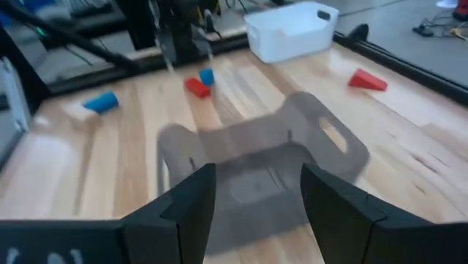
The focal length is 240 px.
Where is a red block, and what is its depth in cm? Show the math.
Pixel: (363, 80)
Endpoints: (352, 77), (385, 82)
Size in the image = √((385 - 352)² + (82 - 77)²) = 33 px
Actual size ≈ 6.2 cm
Depth = focal length × actual size / size in the image = 240 × 6.2 / 33 = 45.1 cm
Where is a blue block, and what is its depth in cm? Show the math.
Pixel: (104, 103)
Endpoints: (89, 109), (115, 97)
Size in the image = √((115 - 89)² + (109 - 97)²) = 29 px
Actual size ≈ 5.4 cm
Depth = focal length × actual size / size in the image = 240 × 5.4 / 29 = 44.7 cm
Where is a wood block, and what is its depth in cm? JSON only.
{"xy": [83, 118], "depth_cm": 47.5}
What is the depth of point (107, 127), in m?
0.44
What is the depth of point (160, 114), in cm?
45.4
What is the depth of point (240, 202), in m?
0.29
